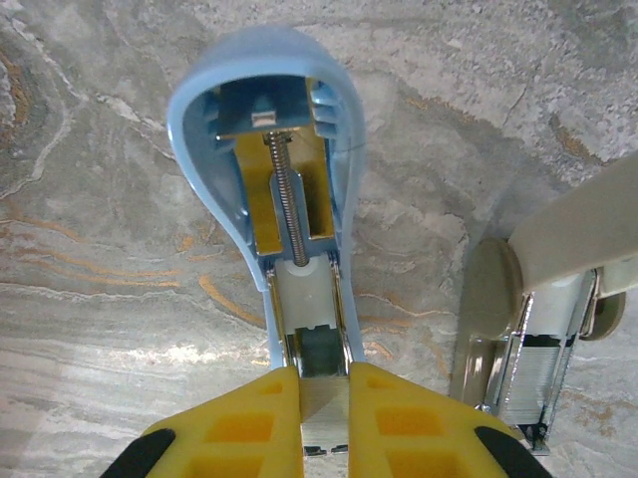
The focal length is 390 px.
Tell me which of the small light-blue plastic stapler at [284, 190] and the surface at [369, 297] is more distant from the lens. Reply in plain English. For the small light-blue plastic stapler at [284, 190] versus the surface at [369, 297], the deeper object is the surface at [369, 297].
What's the distance from my viewpoint to the surface at [465, 206] in centimeters? Reply in plain English. Looking through the camera, the surface at [465, 206] is about 10.7cm away.
What's the depth of the grey marbled worktop at [101, 199] in this frame in centimeters? Reply in plain English. In this image, the depth of the grey marbled worktop at [101, 199] is roughly 10.2cm.
